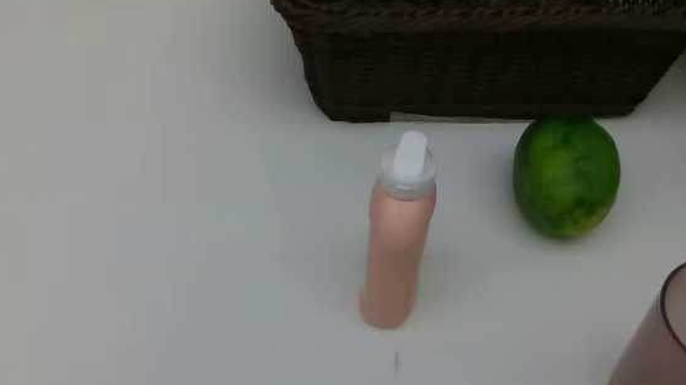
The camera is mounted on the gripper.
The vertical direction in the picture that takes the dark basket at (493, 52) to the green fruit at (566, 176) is down.
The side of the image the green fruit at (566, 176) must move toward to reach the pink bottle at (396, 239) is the left.
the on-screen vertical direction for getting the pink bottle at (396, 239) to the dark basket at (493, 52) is up
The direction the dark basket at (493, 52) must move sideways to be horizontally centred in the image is left.
